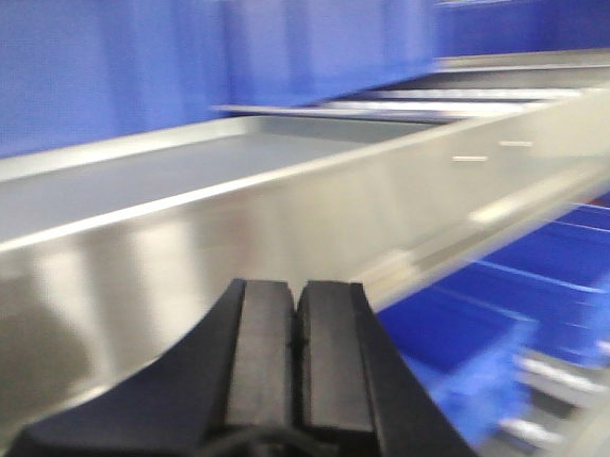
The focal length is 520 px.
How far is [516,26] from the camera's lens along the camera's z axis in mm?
1026

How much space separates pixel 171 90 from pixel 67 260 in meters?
0.43

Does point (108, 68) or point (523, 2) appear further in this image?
point (523, 2)

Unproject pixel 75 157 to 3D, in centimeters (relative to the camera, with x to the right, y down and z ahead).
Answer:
(-19.6, -6.1, 44.0)

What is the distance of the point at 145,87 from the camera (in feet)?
1.64

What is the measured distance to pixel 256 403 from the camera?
0.248ft

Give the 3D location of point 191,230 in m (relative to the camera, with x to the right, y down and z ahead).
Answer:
(-0.041, 0.001, 0.186)

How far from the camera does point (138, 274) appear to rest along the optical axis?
0.489 feet

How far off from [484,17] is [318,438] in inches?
45.32

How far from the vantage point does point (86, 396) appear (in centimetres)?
12.7

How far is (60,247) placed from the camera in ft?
0.51

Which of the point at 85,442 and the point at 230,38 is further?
the point at 230,38

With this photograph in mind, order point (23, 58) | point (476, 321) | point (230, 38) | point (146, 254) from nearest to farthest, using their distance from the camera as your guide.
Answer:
point (146, 254) → point (23, 58) → point (230, 38) → point (476, 321)

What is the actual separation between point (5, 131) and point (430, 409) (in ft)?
1.48

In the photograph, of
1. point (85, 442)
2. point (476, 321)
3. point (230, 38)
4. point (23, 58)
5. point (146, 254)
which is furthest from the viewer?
point (476, 321)

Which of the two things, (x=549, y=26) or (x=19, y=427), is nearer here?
(x=19, y=427)

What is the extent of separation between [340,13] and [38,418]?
69.5 centimetres

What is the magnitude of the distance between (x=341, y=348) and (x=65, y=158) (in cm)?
41.2

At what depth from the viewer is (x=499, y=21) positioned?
104.4 cm

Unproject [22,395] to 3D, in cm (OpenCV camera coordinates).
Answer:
(-8.4, 5.0, 15.6)

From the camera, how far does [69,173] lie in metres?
0.41

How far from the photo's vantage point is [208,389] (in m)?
0.08

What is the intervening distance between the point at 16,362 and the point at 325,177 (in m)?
0.17
